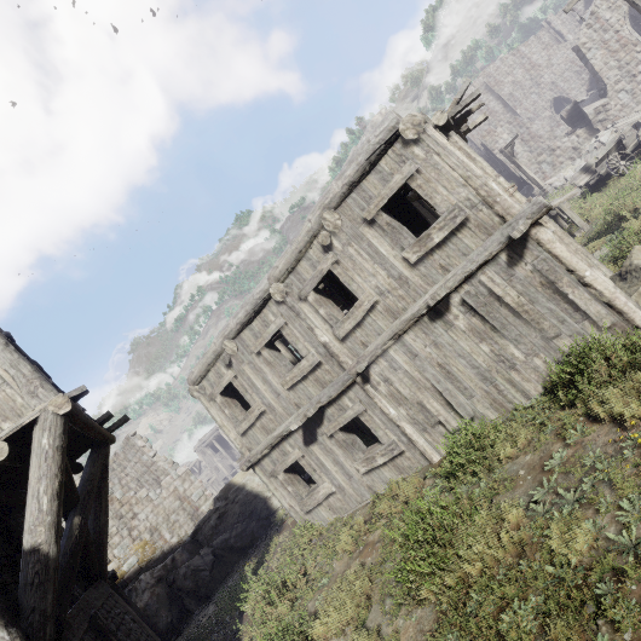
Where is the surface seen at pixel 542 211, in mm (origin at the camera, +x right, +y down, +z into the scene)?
(3631, -1802, 6291)

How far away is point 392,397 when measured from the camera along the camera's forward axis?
337 inches

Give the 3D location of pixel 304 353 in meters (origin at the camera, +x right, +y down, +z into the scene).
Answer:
(-0.39, 0.78, 9.27)

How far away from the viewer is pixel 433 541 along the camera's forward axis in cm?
563

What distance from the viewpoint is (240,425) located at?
35.5ft

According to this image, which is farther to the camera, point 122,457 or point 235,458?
point 235,458

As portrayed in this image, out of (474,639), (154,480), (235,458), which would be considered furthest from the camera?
(235,458)

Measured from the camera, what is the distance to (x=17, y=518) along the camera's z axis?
27.8 ft

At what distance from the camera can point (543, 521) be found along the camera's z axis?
15.9ft

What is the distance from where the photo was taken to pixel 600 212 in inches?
536

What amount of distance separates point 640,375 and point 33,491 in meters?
8.88

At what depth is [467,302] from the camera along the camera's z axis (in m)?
7.33

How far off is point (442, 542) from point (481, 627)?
135 cm

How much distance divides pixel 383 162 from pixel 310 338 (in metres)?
4.13

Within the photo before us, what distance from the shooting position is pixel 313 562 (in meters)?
8.94

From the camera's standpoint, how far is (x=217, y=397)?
1098cm

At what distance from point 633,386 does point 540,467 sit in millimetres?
1701

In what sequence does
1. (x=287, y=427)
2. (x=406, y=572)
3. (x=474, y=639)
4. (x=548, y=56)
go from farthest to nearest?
1. (x=548, y=56)
2. (x=287, y=427)
3. (x=406, y=572)
4. (x=474, y=639)

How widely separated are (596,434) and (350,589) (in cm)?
474

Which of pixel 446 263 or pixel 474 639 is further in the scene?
pixel 446 263

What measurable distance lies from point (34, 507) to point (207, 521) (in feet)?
41.9

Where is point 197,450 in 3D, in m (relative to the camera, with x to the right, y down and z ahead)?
(-16.44, 17.33, 52.28)

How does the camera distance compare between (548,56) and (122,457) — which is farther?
(548,56)
